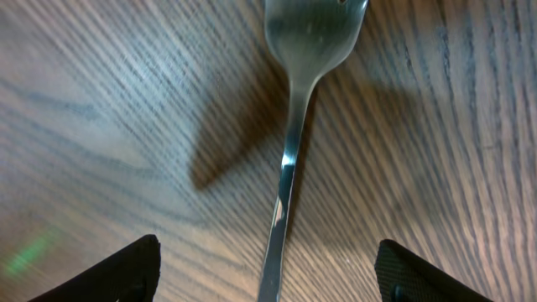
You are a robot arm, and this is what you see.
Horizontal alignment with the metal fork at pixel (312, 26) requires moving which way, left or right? right
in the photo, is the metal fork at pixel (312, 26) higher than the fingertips yes
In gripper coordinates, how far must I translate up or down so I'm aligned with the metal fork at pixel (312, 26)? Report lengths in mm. 70 up
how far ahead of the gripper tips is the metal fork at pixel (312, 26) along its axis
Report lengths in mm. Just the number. 7
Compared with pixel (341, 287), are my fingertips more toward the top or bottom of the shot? top
